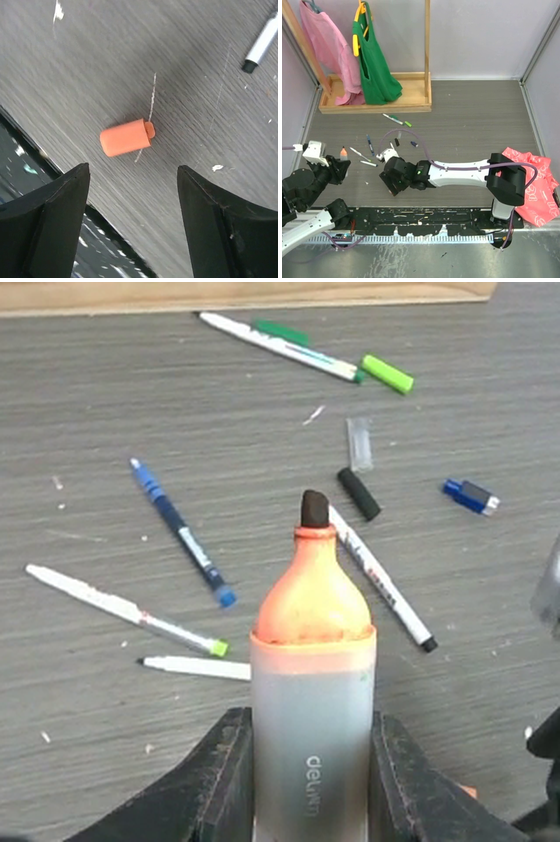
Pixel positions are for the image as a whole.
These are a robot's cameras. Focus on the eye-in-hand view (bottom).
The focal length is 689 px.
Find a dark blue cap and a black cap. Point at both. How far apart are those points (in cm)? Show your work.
Dark blue cap: at (467, 495), depth ≈ 48.8 cm
Black cap: at (359, 492), depth ≈ 47.1 cm
Offset in the image plane ≈ 7.8 cm
Depth offset = 48.8 - 47.1 = 1.7 cm
Straight-line distance = sqrt(offset in the image plane^2 + depth offset^2) = sqrt(7.8^2 + 1.7^2) = 8.0 cm
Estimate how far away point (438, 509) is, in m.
0.49
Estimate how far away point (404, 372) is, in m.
0.53
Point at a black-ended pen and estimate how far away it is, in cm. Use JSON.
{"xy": [383, 586], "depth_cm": 45.0}
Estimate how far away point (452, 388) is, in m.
0.54
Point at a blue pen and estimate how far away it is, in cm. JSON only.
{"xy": [182, 531], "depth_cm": 43.5}
